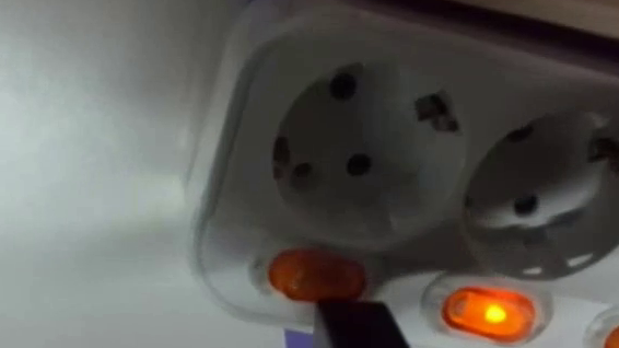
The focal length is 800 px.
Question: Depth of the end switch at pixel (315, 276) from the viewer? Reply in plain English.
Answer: From where the picture was taken, the end switch at pixel (315, 276) is about 18.3 cm away.

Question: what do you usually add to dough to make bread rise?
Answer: yeast

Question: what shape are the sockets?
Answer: the sockets are round.

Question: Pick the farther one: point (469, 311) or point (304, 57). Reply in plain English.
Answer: When point (469, 311) and point (304, 57) are compared by camera distance, the farther is point (469, 311).

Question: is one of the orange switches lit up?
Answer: yes, one is glowing

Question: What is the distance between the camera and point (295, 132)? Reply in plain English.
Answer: Relative to the camera, point (295, 132) sits at a depth of 18.4 cm.

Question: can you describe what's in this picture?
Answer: it's a dim close-up of a white power strip with round sockets and orange switches, with a dark object poking in at the bottom.

